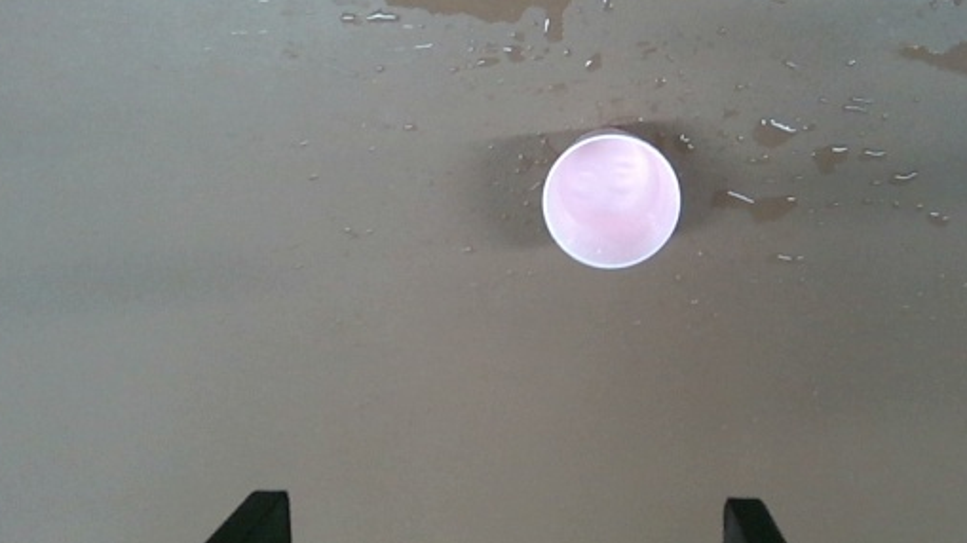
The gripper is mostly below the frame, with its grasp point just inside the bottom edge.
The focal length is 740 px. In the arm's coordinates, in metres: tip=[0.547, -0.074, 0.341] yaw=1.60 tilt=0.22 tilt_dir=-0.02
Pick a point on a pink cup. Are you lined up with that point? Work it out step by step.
Pink cup: at (610, 204)
Spot straight below the gripper: (544, 194)
Error right in the picture ~ 0.042 m
Error up in the picture ~ 0.001 m
Picture right, in the arm's axes = (cos(yaw), sin(yaw)) = (cos(1.60), sin(1.60)) = (-0.029, 1.000)
Picture up, in the arm's axes = (-sin(yaw), cos(yaw)) = (-1.000, -0.029)
Move = error right * picture right + error up * picture up = 0.042 * (-0.029, 1.000) + 0.001 * (-1.000, -0.029) = (-0.002, 0.042) m
Target = tip + move = (0.547, -0.074) + (-0.002, 0.042) = (0.545, -0.032) m
Distance to move = sqrt((-0.002)**2 + 0.042**2) = 0.042 m
Lined up (within 0.02 m)? 0.042 >= 0.02, so no
